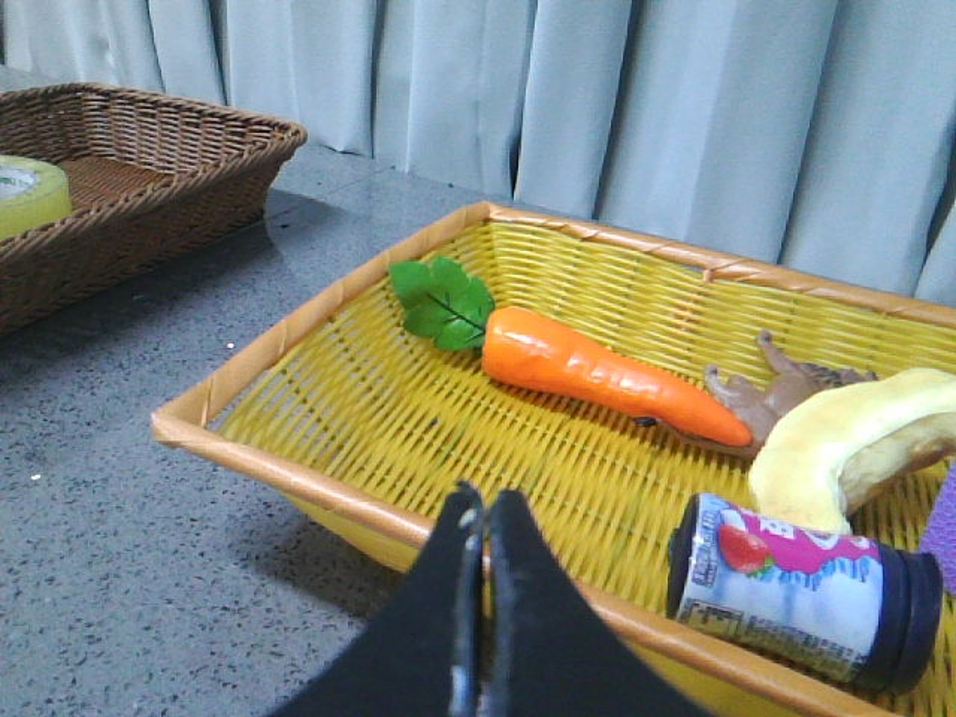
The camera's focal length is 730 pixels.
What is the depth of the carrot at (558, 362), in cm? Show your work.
Real size ≈ 17.0 cm
Opposite edges: (392, 277), (699, 435)
Size in the image = √((699 - 392)² + (435 - 277)²) = 345 px
Depth = focal length × real size / size in the image = 730 × 17.0 / 345 = 36.0 cm
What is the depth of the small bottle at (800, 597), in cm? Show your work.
Real size ≈ 4.2 cm
Opposite edges: (785, 656), (818, 532)
Size in the image = √((818 - 785)² + (656 - 532)²) = 128 px
Depth = focal length × real size / size in the image = 730 × 4.2 / 128 = 24.0 cm
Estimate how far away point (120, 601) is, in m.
0.262
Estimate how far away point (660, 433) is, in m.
0.377
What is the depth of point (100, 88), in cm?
61.6
